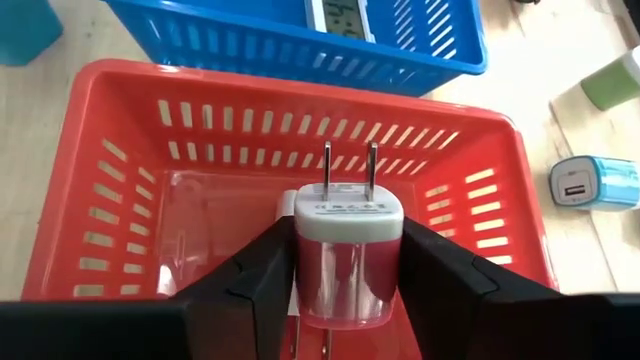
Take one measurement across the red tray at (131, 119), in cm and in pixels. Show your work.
Real size ≈ 15.2 cm
Opposite edges: (50, 180), (531, 180)
Size in the image = 531 - 50 = 481 px
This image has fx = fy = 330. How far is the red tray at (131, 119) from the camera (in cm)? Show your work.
Depth = focal length · real size / size in the image = 330 · 15.2 / 481 = 10.4 cm
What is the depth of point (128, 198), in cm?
11.0
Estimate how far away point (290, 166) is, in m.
0.148
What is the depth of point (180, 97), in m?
0.104
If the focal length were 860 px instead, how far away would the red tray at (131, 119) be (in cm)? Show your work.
Depth = focal length · real size / size in the image = 860 · 15.2 / 481 = 27.2 cm
